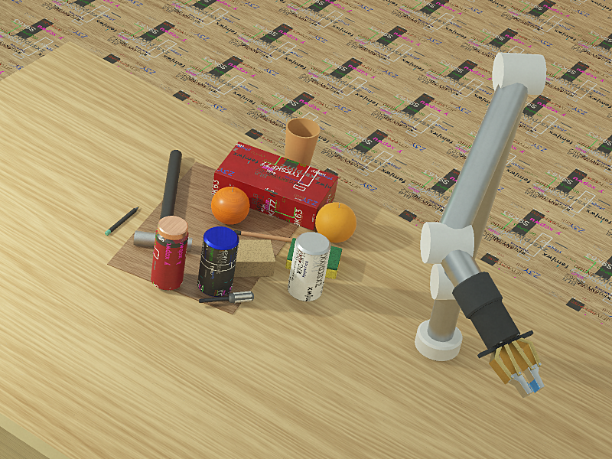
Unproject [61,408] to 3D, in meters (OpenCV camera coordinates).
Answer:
(-0.416, 0.305, 2.896)

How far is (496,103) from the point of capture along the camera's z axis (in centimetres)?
267.3

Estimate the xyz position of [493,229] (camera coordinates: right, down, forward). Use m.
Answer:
(0.496, -0.001, 4.516)

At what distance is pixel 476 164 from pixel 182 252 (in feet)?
2.26

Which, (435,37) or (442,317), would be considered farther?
(435,37)

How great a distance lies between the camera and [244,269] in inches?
126.47

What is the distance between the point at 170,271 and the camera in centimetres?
312.7

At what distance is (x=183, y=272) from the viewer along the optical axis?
3156 millimetres

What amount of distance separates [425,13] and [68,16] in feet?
3.66

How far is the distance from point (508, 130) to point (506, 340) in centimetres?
33.4

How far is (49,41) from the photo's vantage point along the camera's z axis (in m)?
4.91

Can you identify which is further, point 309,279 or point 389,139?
point 389,139

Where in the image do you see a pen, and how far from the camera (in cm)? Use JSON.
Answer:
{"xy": [263, 236], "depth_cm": 331.6}

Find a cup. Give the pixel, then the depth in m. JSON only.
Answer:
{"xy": [301, 140], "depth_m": 3.424}

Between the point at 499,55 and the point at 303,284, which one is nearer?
the point at 499,55

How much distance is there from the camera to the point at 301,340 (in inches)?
122.53

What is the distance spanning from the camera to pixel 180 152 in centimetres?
346.1

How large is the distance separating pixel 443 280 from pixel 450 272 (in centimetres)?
39.7

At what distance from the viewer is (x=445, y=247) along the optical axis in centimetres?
261.5
